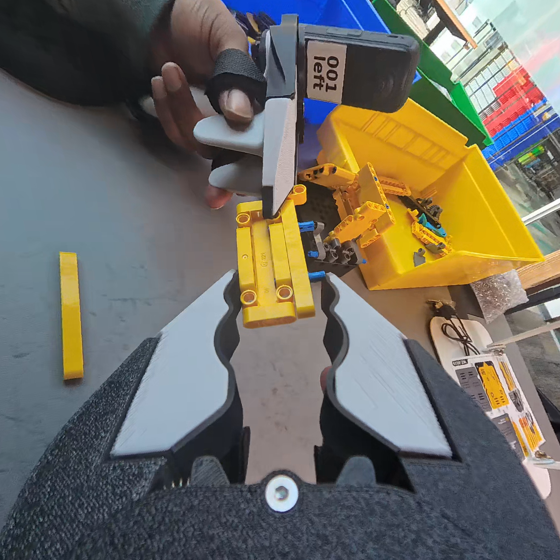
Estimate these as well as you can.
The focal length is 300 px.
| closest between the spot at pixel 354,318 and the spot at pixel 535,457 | the spot at pixel 354,318 |
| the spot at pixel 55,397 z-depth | 5.6 in |
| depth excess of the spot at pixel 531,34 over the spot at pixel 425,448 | 151.7 in |
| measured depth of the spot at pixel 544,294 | 64.7 in |
